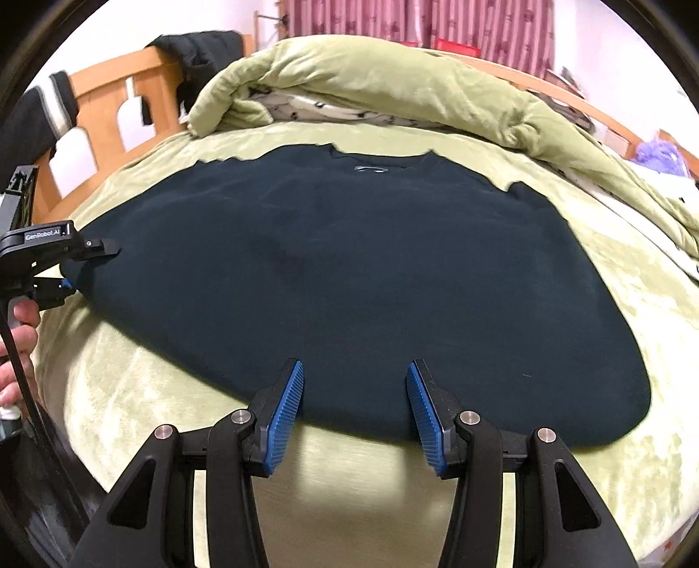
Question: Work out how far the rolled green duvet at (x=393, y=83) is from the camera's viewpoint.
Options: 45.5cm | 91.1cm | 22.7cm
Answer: 45.5cm

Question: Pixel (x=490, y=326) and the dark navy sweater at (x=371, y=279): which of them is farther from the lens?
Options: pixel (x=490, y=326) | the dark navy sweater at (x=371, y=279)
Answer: the dark navy sweater at (x=371, y=279)

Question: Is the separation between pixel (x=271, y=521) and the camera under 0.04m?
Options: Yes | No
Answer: No

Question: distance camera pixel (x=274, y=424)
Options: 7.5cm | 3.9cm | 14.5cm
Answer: 7.5cm

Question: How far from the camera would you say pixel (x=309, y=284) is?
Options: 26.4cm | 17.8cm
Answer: 17.8cm

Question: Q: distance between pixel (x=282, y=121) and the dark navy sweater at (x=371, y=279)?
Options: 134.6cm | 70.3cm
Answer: 70.3cm

